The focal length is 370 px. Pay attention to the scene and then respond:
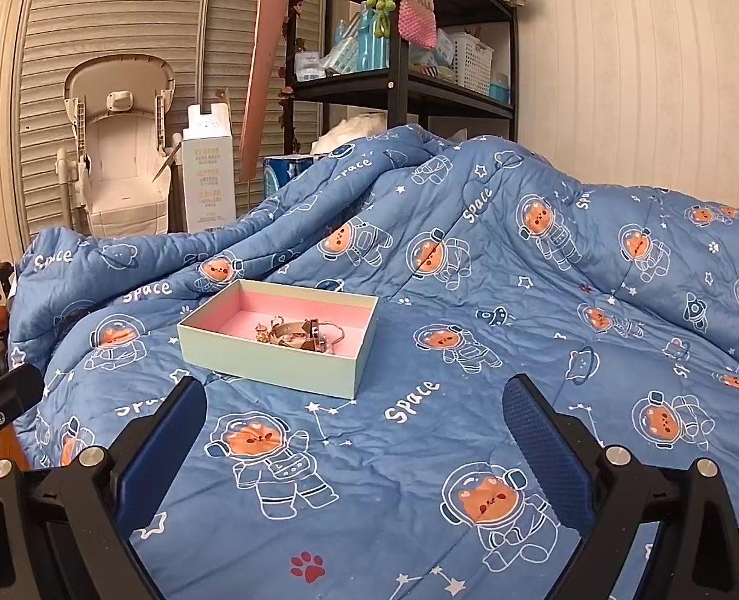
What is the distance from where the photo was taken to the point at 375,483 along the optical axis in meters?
0.259

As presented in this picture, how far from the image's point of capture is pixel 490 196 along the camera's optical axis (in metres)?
0.572

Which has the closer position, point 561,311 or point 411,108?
point 561,311

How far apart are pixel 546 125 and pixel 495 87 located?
0.870 ft

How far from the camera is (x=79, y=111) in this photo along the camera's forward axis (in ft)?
3.076

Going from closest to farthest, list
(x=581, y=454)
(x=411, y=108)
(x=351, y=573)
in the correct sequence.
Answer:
(x=581, y=454) → (x=351, y=573) → (x=411, y=108)

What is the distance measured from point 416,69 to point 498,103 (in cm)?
49.4

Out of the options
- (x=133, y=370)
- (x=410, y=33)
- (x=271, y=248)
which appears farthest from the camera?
(x=410, y=33)

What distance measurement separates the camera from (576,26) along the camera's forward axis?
983 mm

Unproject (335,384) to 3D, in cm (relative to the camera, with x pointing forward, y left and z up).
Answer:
(35.2, 3.2, -8.2)

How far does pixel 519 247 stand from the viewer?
571mm

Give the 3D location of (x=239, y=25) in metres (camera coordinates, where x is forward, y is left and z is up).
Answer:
(1.370, 0.628, 1.334)

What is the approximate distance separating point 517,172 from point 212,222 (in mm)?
636

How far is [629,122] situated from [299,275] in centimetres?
131.5

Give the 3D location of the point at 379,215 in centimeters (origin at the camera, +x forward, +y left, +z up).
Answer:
(56.3, -1.6, 13.0)

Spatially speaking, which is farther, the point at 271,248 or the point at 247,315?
the point at 271,248

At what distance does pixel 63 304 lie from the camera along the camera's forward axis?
1.199 feet

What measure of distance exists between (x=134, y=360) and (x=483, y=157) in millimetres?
597

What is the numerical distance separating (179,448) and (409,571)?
181 millimetres

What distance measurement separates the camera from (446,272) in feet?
1.862

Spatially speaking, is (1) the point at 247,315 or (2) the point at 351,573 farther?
(1) the point at 247,315

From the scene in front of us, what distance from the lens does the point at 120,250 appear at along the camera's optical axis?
433 mm

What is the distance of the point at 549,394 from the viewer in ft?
1.179
